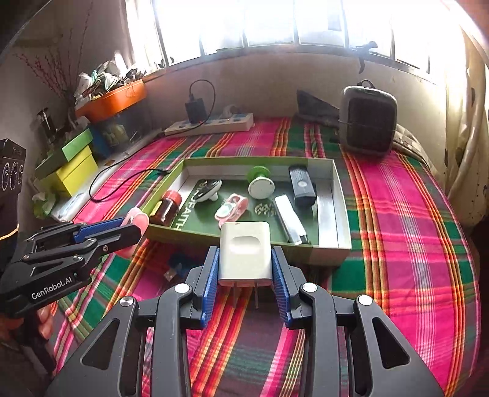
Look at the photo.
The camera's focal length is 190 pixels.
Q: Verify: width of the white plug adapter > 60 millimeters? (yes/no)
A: No.
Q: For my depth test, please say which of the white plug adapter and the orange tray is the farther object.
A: orange tray
